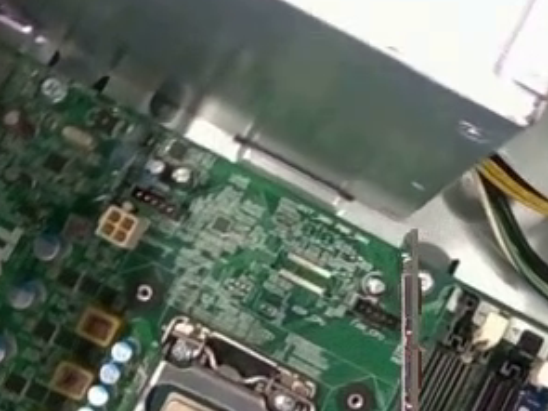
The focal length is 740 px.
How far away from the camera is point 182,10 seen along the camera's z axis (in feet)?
0.43

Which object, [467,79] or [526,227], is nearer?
[467,79]

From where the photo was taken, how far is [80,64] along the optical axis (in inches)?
9.98

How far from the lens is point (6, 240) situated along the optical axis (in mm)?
243

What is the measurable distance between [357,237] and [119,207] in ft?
0.25

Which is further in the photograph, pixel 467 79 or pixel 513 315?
pixel 513 315

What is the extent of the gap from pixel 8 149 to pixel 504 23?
188 millimetres

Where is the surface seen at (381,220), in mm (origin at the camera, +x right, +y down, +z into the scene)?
(36, 5, 246)

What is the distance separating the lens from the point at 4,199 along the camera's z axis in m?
0.24

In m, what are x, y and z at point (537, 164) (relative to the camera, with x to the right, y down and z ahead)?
(0.091, -0.014, 0.247)

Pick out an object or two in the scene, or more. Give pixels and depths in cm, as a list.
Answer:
- green motherboard (0,354): 23.1 cm

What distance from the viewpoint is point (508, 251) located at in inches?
8.92

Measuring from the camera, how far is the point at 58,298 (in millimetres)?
240

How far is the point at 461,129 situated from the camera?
0.11m

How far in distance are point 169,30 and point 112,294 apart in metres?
0.11

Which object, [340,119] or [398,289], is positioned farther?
[398,289]

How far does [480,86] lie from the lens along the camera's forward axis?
97 millimetres
